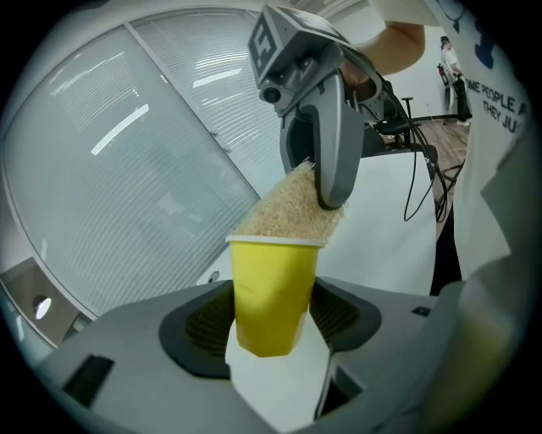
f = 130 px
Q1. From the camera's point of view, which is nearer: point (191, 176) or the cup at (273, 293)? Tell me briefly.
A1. The cup at (273, 293), it seems.

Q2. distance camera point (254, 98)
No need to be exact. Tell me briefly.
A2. Roughly 56 centimeters from the viewpoint.

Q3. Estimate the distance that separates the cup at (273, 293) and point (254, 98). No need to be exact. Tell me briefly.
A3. About 85 centimeters.

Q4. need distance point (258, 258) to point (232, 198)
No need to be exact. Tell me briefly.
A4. Approximately 52 centimeters.

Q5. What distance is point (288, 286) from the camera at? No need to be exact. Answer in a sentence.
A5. Point (288, 286) sits about 8 centimeters away.

